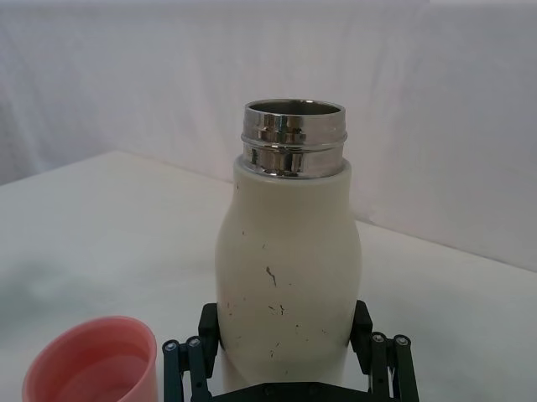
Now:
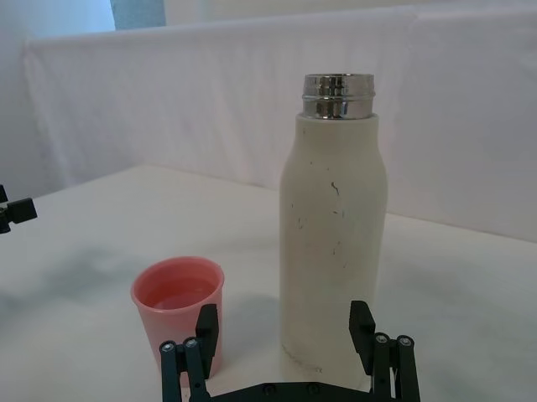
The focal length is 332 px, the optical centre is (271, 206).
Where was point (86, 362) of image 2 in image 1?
out of view
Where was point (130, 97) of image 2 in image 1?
[97, 76]
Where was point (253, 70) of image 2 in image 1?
[233, 55]
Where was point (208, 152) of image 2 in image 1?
[183, 145]
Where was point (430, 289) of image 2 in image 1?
[421, 338]
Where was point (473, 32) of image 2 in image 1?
[497, 25]
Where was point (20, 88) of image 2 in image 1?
out of view
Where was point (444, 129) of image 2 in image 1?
[450, 140]
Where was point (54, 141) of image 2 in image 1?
[19, 119]
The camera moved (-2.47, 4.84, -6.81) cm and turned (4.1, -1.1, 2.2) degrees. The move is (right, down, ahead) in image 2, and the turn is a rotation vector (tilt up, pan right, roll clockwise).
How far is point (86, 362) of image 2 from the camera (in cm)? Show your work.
Match in image 1: out of view, so can't triangulate
Depth by eye ≈ 28.1 cm
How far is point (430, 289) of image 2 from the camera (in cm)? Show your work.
Match in image 1: (421, 338)
Lens distortion: small
With the camera's turn undone = (421, 338) rotated by (-4.1, 1.1, -2.2) degrees = (439, 361)
Parallax in y = 361 − 289 = 72 px
Pixels from centre = 361 − 206 = 155 px
Depth = (focal length × move down − pixels from centre × move ahead) ÷ parallax = (332 × 4.84 − 155 × (-6.81)) ÷ 72 = (1606.88 − (-1055.55)) ÷ 72 = 2662.43 ÷ 72 = 37.0 cm
